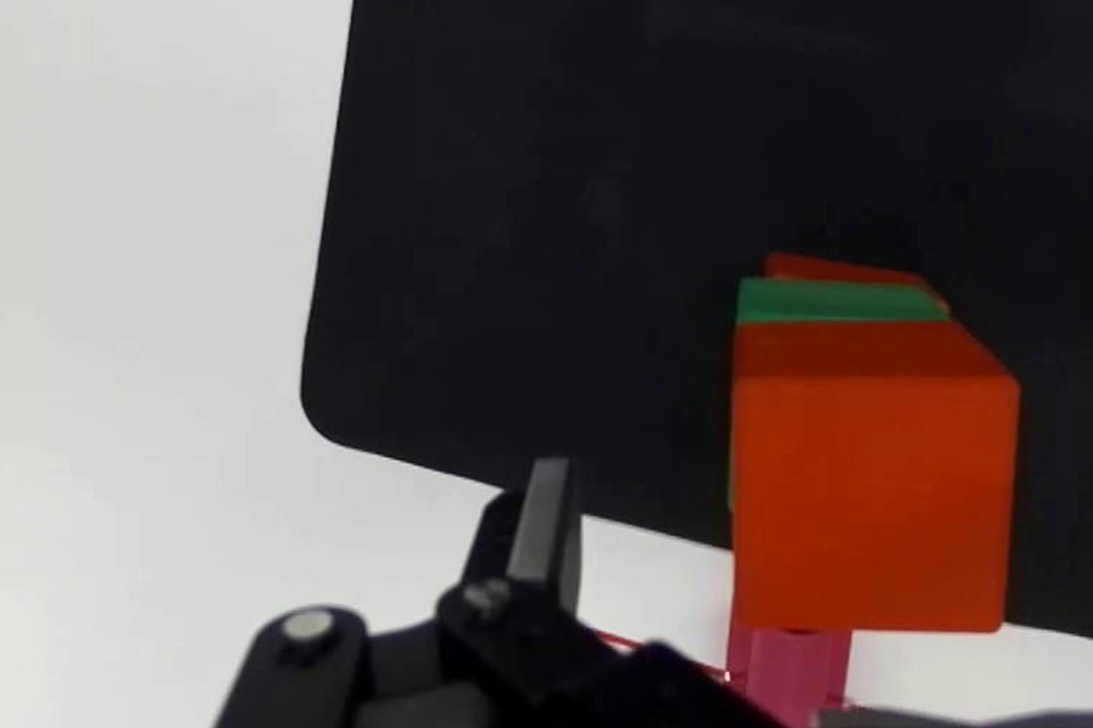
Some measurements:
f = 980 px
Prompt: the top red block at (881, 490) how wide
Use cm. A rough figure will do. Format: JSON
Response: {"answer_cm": 5}

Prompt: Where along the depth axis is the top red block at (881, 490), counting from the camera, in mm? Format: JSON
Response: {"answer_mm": 177}

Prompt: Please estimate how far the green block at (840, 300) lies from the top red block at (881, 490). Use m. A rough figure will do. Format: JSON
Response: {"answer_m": 0.08}

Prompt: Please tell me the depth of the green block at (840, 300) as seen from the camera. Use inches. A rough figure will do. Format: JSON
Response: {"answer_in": 9}

